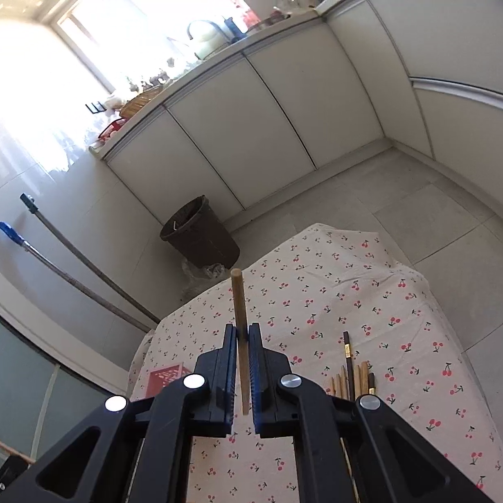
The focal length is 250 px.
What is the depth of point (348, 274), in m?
0.39
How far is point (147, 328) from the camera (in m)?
0.68
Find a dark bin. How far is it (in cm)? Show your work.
Location: (196, 231)
Edges: (181, 253), (224, 225)
Size in pixels = √((224 − 181)² + (253 − 225)²) = 51 px
Real size ≈ 21.6 cm
Depth = focal length × real size ÷ size in pixels = 250 × 21.6 ÷ 51 = 105.9 cm
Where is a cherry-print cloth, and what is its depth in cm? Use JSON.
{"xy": [328, 281], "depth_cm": 40.3}
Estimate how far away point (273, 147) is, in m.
1.02
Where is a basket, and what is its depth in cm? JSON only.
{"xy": [141, 100], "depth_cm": 92.6}
